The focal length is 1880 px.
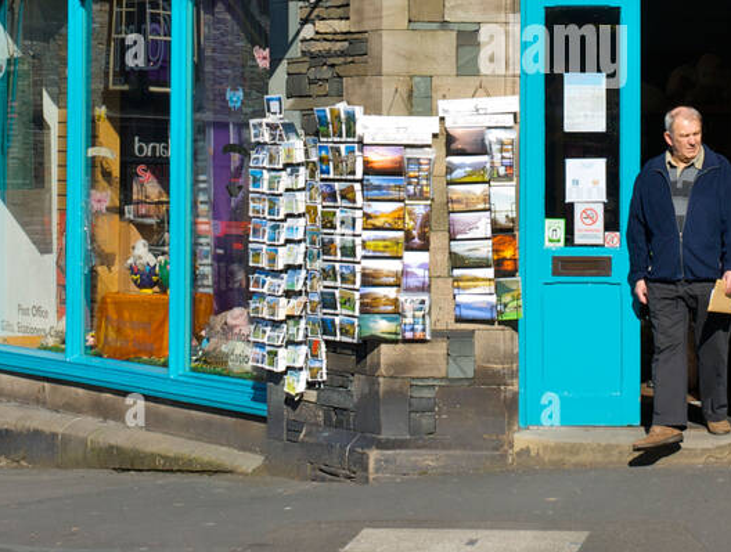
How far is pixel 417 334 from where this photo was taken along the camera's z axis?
1118 centimetres

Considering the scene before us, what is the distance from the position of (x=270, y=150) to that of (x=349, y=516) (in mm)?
2932

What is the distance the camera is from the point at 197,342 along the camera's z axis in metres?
13.1

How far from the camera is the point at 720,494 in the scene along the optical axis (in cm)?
1008

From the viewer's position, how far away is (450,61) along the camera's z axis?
36.3ft

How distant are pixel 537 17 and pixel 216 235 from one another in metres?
2.99

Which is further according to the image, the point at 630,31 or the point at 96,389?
the point at 96,389

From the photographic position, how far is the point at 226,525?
32.7 feet

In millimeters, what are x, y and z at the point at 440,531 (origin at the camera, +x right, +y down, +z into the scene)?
(376, 1256, 9392)

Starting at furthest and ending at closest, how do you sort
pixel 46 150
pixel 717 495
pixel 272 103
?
pixel 46 150 → pixel 272 103 → pixel 717 495

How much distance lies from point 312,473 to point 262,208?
67.7 inches

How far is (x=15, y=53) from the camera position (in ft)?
49.1

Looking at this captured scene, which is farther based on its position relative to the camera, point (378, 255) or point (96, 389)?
point (96, 389)

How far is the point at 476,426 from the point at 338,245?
4.49 ft

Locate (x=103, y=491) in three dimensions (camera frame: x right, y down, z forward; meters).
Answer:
(-1.55, 1.27, 11.54)

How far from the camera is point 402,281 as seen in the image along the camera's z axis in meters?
11.2

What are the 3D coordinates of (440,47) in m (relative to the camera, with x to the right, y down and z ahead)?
(0.44, -1.35, 11.07)

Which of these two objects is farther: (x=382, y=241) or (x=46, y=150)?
(x=46, y=150)

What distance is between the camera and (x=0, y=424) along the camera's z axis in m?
14.5

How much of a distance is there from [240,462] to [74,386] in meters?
2.42

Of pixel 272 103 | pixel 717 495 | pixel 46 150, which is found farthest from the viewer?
pixel 46 150

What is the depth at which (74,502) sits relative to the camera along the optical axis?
1103 cm

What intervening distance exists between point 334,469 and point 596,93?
275cm
